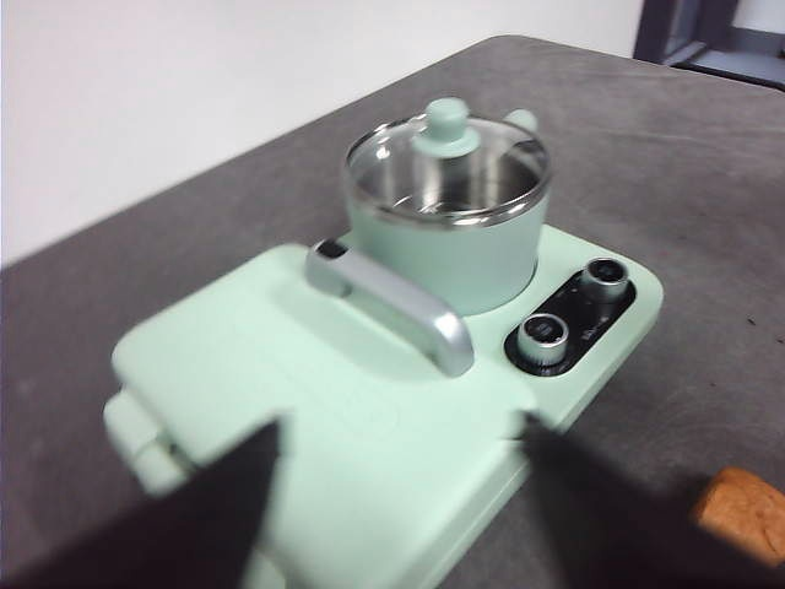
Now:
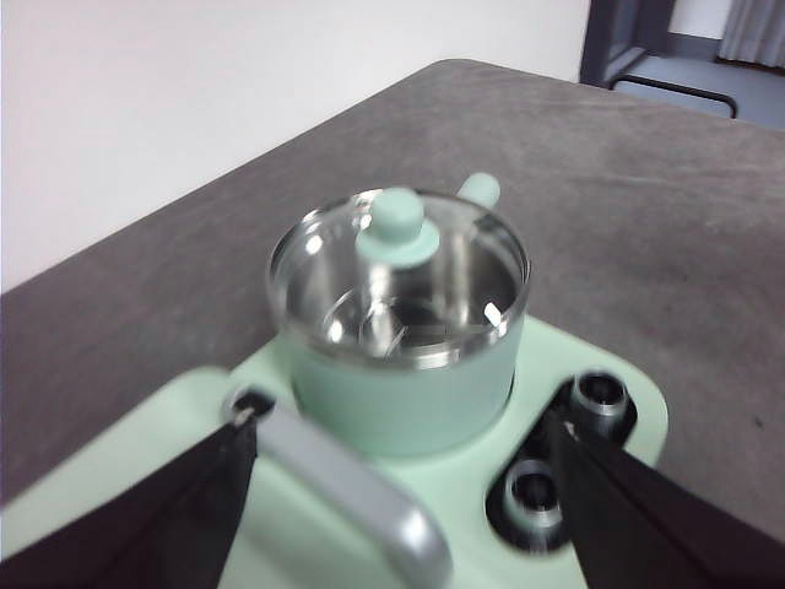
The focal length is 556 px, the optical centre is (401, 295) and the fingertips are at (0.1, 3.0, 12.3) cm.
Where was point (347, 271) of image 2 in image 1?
[406, 184]
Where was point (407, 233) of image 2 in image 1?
[453, 131]
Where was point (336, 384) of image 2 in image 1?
[395, 241]
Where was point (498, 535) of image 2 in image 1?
[513, 365]
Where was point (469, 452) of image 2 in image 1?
[494, 311]
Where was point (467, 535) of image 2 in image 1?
[489, 362]
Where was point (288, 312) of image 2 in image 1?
[361, 189]
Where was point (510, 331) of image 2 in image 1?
[530, 211]
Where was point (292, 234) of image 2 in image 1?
[365, 141]
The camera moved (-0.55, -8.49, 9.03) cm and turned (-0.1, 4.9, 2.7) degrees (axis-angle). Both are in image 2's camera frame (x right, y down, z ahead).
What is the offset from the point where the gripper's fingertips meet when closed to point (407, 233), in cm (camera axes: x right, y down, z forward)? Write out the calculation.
In image 1: (453, 131)
Lens distortion: small
With the camera's turn undone = (453, 131) rotated by (0.1, -4.9, -2.7) degrees = (398, 129)
Parallax in y = 129 - 233 = -104 px
Pixels from centre = 129 - 295 = -166 px
Depth = (focal length * move down - pixels from centre * move ahead) / parallax = (556 * (-8.49) - (-166) * 9.03) / (-104) = (-4720.44 - (-1498.98)) / (-104) = -3221.46 / (-104) = 31.0 cm
Right of the camera = (x - centre x) * depth / focal length = (407 - 401) * 31.0 / 556 = 0.3 cm
Down from the camera = (y - centre y) * depth / focal length = (233 - 295) * 31.0 / 556 = -3.5 cm
Offset = (right, down, depth) - fingertips = (0.3, -3.5, 31.0) - (0.1, 3.0, 12.3) = (0.2, -6.5, 18.7) cm
Between the fingers? no
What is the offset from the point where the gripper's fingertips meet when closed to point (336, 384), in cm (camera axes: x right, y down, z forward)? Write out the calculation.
In image 1: (395, 241)
Lens distortion: small
With the camera's turn undone = (395, 241) rotated by (0.1, -4.9, -2.7) degrees = (345, 241)
Parallax in y = 241 - 384 = -143 px
Pixels from centre = 241 - 295 = -54 px
Depth = (focal length * move down - pixels from centre * move ahead) / parallax = (556 * (-8.49) - (-54) * 9.03) / (-143) = (-4720.44 - (-487.62)) / (-143) = -4232.82 / (-143) = 29.6 cm
Right of the camera = (x - centre x) * depth / focal length = (336 - 401) * 29.6 / 556 = -3.5 cm
Down from the camera = (y - centre y) * depth / focal length = (384 - 295) * 29.6 / 556 = 4.7 cm
Offset = (right, down, depth) - fingertips = (-3.5, 4.7, 29.6) - (0.1, 3.0, 12.3) = (-3.6, 1.7, 17.3) cm
Between the fingers? no
